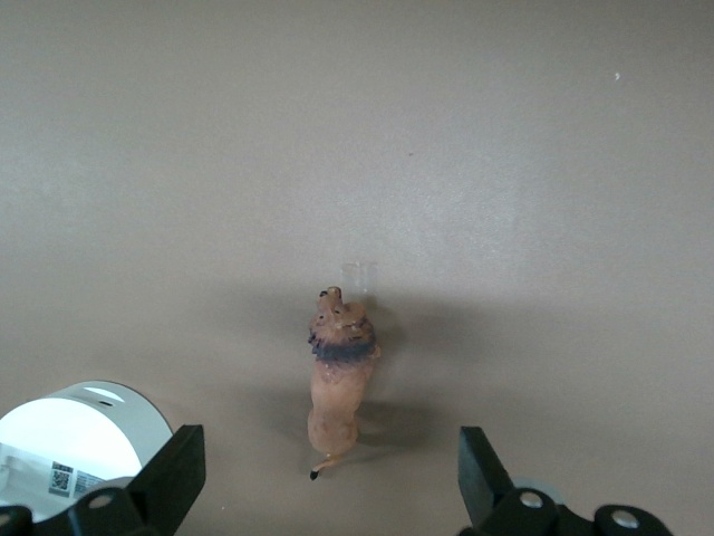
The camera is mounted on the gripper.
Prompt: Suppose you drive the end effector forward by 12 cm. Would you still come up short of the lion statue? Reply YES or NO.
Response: NO

